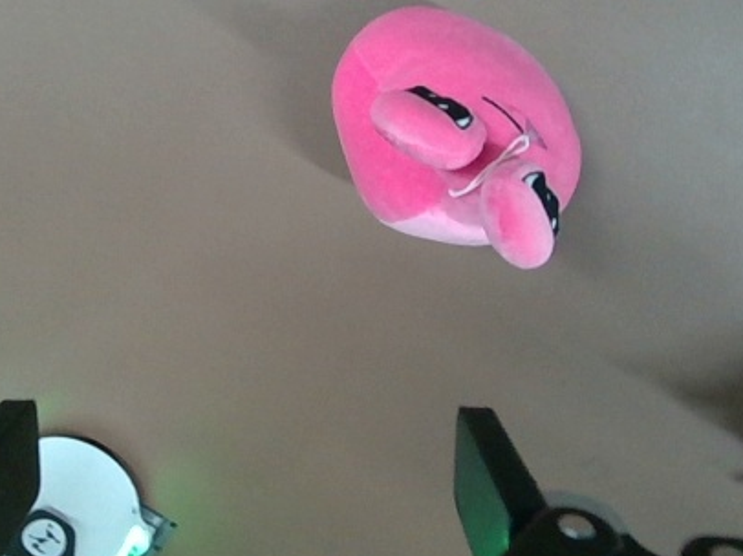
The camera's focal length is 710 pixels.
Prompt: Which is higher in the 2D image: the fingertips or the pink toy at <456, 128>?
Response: the pink toy at <456, 128>

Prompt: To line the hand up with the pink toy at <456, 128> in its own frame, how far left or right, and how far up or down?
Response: 9.5 cm right; 7.1 cm up

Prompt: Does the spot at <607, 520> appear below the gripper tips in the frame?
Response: yes

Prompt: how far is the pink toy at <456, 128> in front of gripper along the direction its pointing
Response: 21.2 cm

